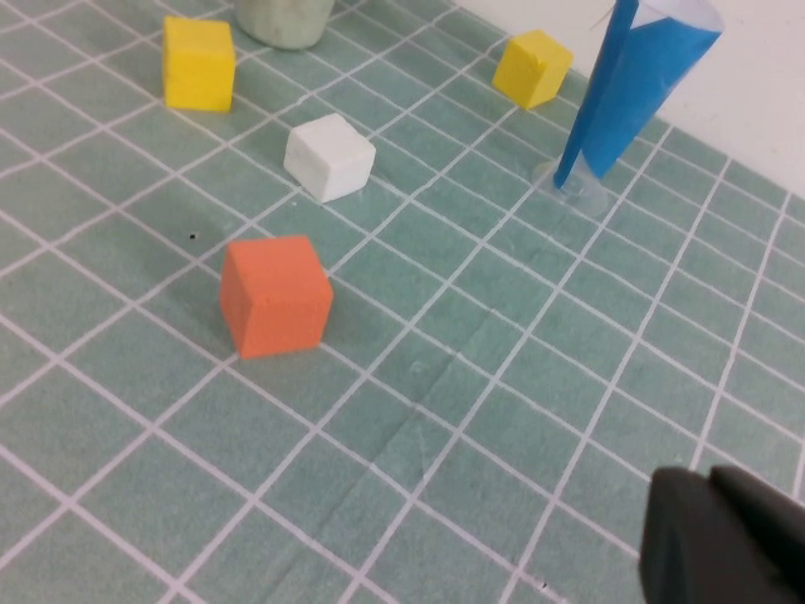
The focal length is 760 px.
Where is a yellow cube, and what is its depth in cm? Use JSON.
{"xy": [196, 47], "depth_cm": 41.9}
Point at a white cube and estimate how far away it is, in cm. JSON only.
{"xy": [328, 156], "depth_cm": 40.7}
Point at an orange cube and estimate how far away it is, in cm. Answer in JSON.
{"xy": [274, 286], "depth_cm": 31.9}
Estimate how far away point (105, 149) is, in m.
0.396
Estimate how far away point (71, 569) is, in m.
0.261
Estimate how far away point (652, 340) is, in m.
0.415
